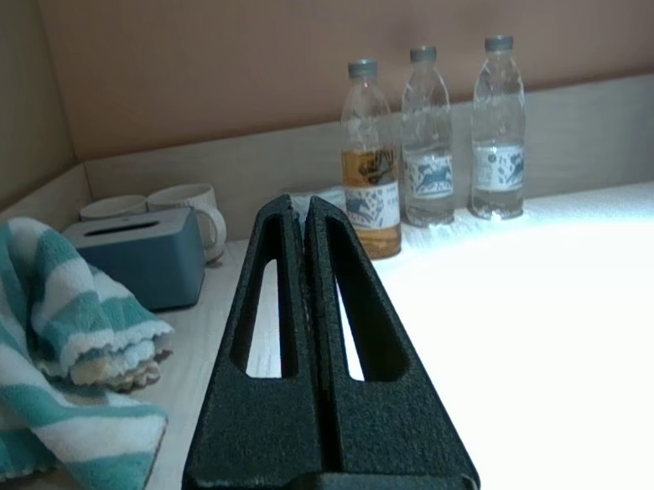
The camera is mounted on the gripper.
more distant: the point at (195, 18) or the point at (594, 404):
The point at (195, 18)
viewer distance to the point at (107, 394):
43.3 cm
farther from camera (the point at (97, 126) vs the point at (164, 329)):
The point at (97, 126)
